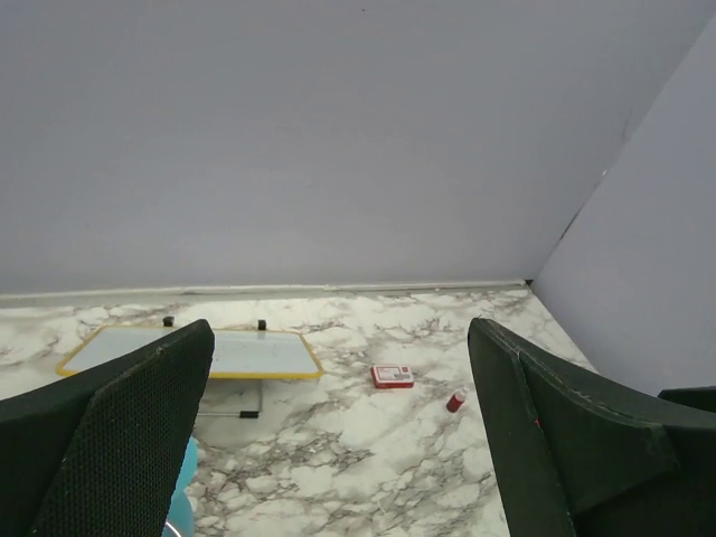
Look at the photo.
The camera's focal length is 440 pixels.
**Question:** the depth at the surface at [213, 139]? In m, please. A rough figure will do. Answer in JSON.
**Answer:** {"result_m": 0.63}

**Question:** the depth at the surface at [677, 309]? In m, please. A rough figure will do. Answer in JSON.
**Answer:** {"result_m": 0.82}

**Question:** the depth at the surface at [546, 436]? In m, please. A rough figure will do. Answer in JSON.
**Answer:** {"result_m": 0.09}

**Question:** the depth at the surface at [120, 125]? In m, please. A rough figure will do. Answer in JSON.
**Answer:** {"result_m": 0.58}

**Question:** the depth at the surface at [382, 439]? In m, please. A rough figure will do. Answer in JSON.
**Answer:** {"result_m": 0.66}

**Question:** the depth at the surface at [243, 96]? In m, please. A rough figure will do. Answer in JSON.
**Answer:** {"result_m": 0.60}

